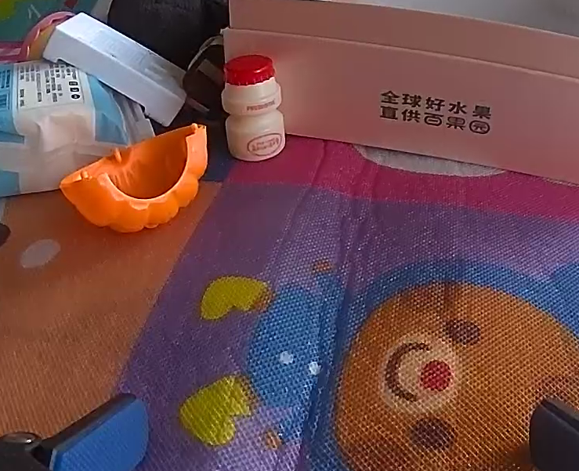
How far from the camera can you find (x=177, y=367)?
17.9 cm

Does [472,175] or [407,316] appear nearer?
[407,316]

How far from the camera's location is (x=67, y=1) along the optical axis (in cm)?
46.7

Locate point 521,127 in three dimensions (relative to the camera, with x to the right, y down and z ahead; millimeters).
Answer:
(100, -48, 238)

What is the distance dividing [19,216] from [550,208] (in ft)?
0.76

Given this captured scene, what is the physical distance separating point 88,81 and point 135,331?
13.4 centimetres

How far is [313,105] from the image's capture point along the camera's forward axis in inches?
10.30

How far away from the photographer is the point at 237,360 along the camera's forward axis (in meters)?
0.18

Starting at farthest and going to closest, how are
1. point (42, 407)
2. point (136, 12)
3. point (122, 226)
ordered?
1. point (136, 12)
2. point (122, 226)
3. point (42, 407)

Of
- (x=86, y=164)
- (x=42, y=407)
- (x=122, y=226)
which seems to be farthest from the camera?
(x=86, y=164)

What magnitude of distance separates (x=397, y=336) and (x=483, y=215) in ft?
0.25

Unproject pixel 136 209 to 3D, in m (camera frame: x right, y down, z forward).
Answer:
(-0.059, -0.010, 0.222)

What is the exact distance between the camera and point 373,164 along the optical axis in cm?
25.8

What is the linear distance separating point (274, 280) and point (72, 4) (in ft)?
1.28

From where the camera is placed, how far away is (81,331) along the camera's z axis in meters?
0.19

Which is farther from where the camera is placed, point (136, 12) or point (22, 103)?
point (136, 12)

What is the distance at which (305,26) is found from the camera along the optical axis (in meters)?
0.24

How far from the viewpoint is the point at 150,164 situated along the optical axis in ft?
0.78

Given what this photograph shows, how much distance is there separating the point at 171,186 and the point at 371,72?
0.10m

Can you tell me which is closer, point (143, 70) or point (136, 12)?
point (143, 70)

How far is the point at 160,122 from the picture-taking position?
0.936ft

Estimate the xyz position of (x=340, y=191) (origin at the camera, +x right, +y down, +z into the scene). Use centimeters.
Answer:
(2.1, -1.8, 24.1)

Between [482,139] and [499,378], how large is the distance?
0.12 m
